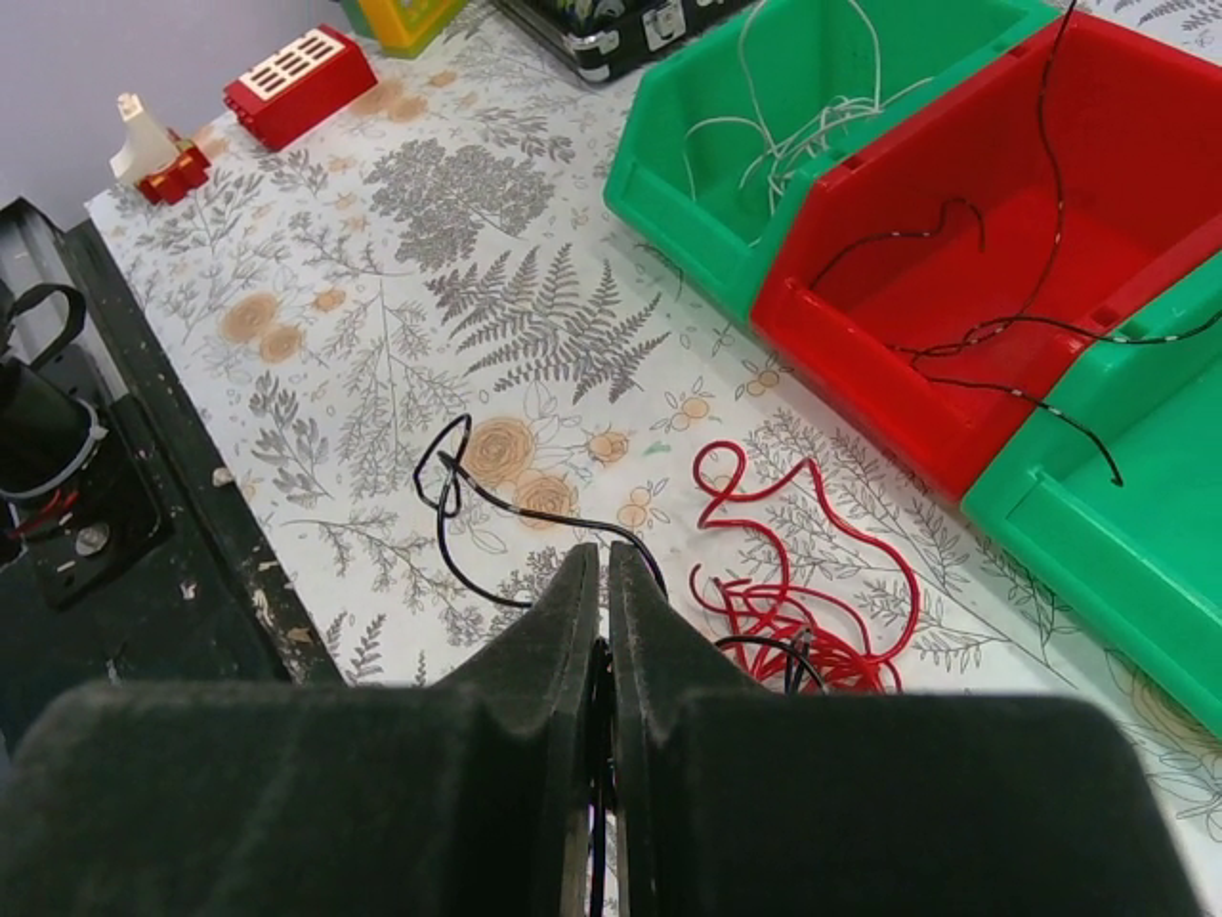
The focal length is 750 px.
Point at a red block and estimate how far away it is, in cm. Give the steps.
Pixel: (312, 77)
Endpoints: (243, 125), (358, 46)
Size in the image = √((358 - 243)² + (125 - 46)²) = 140 px
Real size ≈ 10.3 cm
Depth = focal length × real size / size in the image = 750 × 10.3 / 140 = 55.2 cm
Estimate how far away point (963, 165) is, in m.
0.33
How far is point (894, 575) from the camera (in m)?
0.29
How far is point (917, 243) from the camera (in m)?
0.35
